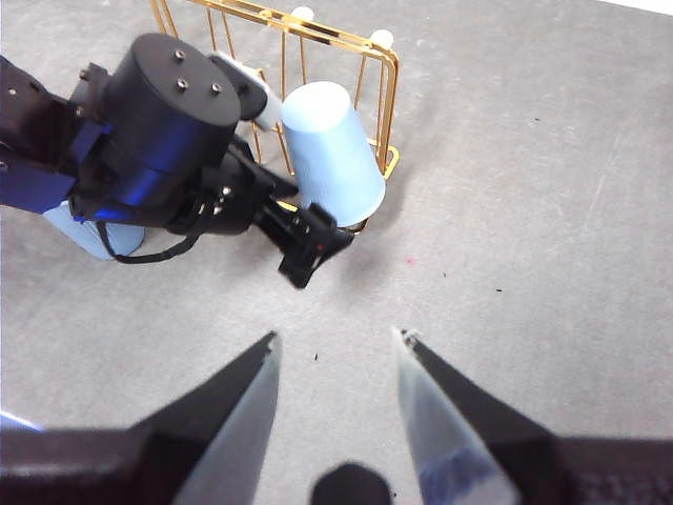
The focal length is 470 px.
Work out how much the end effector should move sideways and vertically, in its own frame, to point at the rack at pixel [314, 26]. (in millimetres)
It's 23 mm left and 101 mm up in the gripper's frame.
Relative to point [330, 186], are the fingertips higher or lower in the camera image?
The fingertips are lower in the camera image.
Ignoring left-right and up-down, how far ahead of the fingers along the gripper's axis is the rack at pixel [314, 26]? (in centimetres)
Roughly 29.6 cm ahead of the tips.
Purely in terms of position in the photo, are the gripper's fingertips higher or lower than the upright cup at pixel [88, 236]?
The gripper's fingertips are lower in the photo.
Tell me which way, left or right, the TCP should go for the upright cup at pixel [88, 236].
Pretty sure it's left.
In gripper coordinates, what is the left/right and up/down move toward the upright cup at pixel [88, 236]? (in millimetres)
Shift 221 mm left and 65 mm down.
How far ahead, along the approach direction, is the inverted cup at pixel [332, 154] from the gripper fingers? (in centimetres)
Approximately 25.8 cm.
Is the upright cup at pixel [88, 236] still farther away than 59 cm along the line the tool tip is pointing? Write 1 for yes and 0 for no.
0
